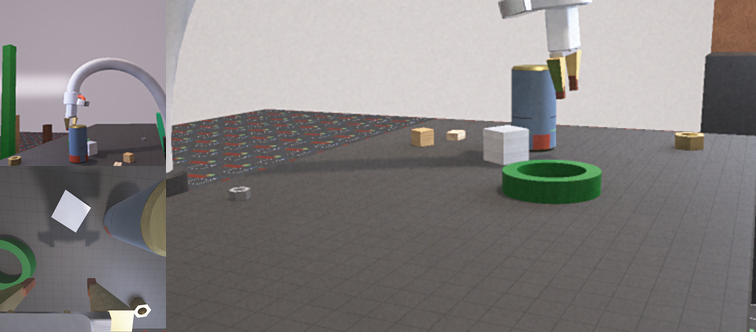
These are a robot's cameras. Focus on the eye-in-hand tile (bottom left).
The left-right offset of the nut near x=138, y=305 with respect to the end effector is 6.4 inches right.
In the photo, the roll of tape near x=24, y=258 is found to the left of the gripper.
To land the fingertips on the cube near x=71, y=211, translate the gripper 0.3 inches right, 3.6 inches up and 1.7 inches forward.
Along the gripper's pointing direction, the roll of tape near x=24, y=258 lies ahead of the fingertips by 2.6 inches.
